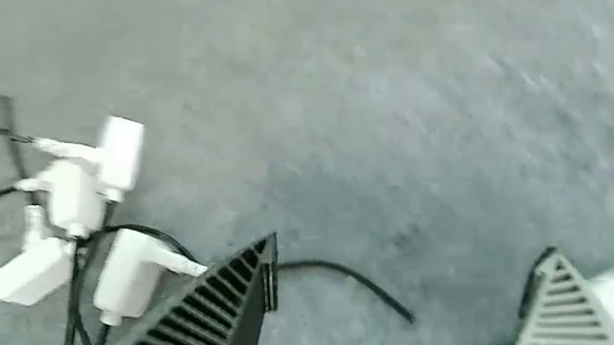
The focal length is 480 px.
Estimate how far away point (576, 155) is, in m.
0.251
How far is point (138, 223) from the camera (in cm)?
32.5
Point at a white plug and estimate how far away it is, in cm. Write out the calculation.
Position in the image: (136, 262)
Endpoints: (126, 316), (164, 246)
Size in pixels = sqrt((164 - 126)**2 + (316 - 246)**2) = 80 px
Real size ~ 4.7 cm
Distance from the camera = focal length * real size / size in pixels = 480 * 4.7 / 80 = 28.2 cm
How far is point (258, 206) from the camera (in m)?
0.300
